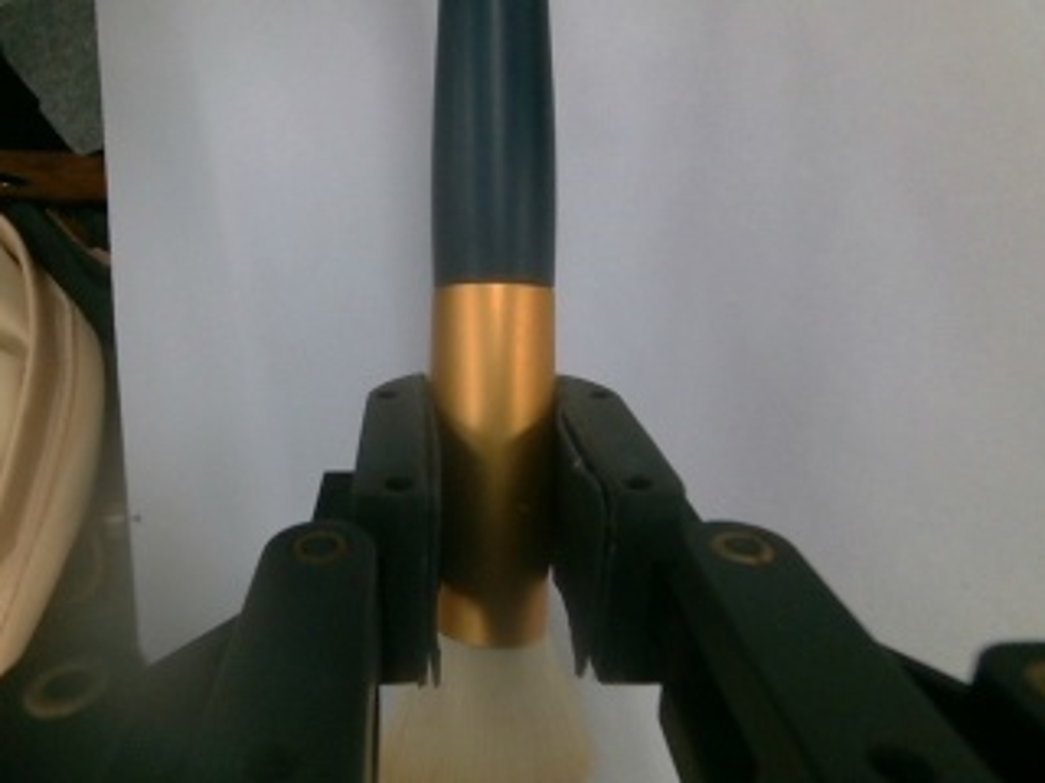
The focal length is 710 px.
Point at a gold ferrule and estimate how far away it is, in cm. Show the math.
Location: (494, 318)
Edge pixels: (493, 285), (493, 644)
Size in the image = 644 - 285 = 359 px
Real size ≈ 4.2 cm
Distance from the camera = focal length · real size / size in the image = 710 · 4.2 / 359 = 8.3 cm
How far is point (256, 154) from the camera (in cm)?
19.8
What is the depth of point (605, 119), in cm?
17.8
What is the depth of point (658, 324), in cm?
16.4
